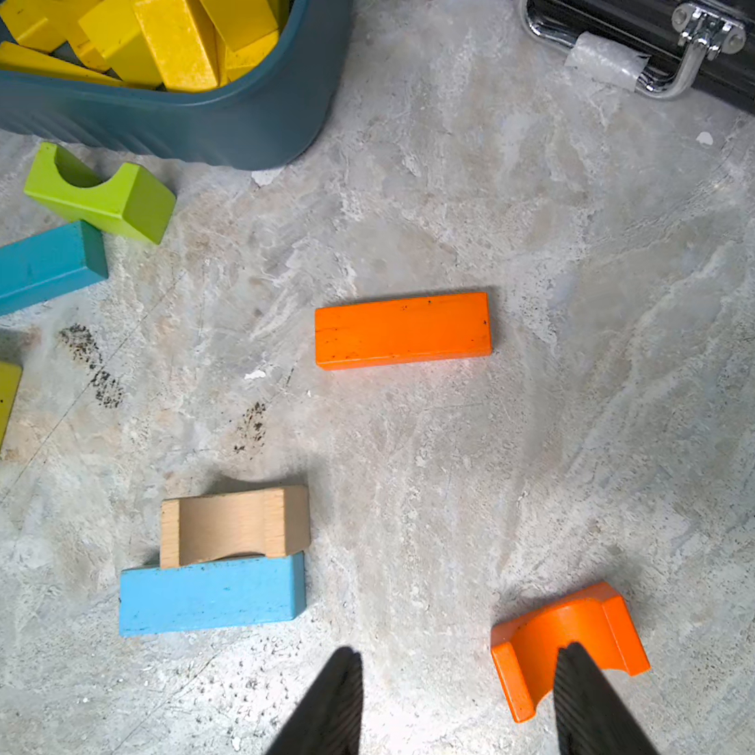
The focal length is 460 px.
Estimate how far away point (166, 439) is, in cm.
24.8
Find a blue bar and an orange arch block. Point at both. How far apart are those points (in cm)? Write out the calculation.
Blue bar: pixel (45, 266), depth ≈ 25.2 cm
Orange arch block: pixel (588, 617), depth ≈ 20.6 cm
Offset in the image plane ≈ 32.4 cm
Depth offset = 25.2 - 20.6 = 4.6 cm
Straight-line distance = √(offset in the image plane² + depth offset²) = √(32.4² + 4.6²) = 32.7 cm
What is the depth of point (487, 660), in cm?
22.2
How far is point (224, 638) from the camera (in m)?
0.23
